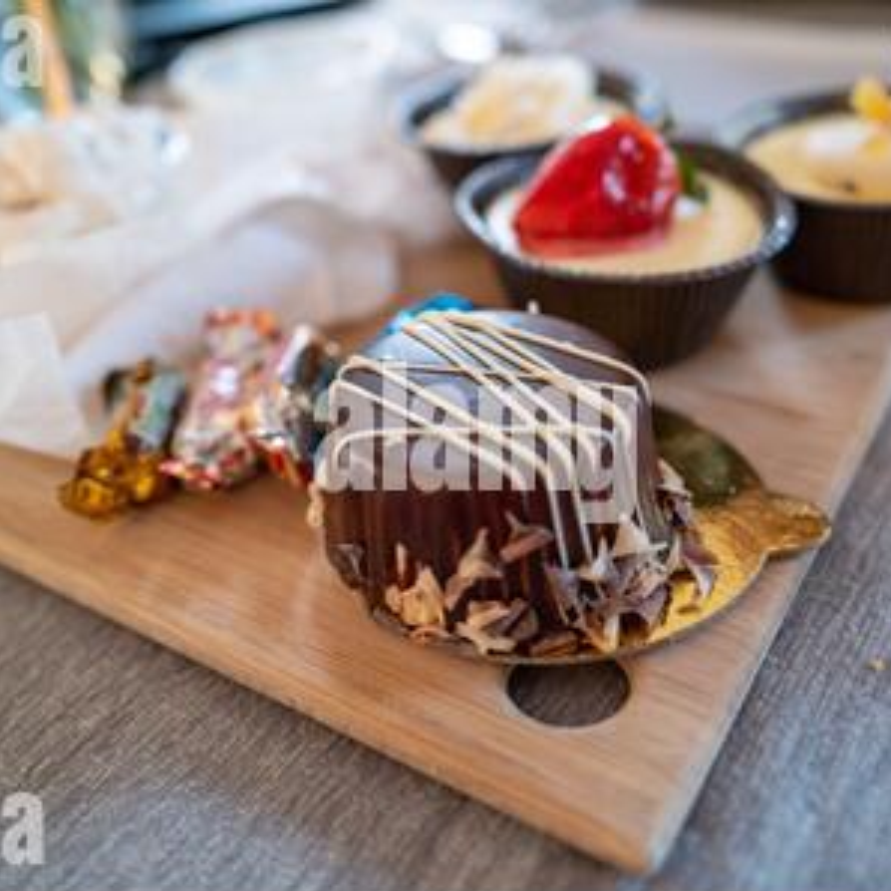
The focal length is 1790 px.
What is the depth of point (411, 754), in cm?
32.2
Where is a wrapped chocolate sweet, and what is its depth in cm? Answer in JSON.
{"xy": [225, 402], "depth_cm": 37.8}
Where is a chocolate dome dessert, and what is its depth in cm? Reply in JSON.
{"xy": [503, 485], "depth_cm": 32.0}
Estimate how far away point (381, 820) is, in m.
0.32
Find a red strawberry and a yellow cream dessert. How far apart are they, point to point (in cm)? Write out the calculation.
Red strawberry: at (602, 192), depth ~ 39.0 cm
Yellow cream dessert: at (880, 153), depth ~ 40.6 cm
Offset in the image plane ~ 6.5 cm
Depth offset = 40.6 - 39.0 = 1.6 cm
Total distance = sqrt(offset in the image plane**2 + depth offset**2) = sqrt(6.5**2 + 1.6**2) = 6.7 cm
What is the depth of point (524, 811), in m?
0.31
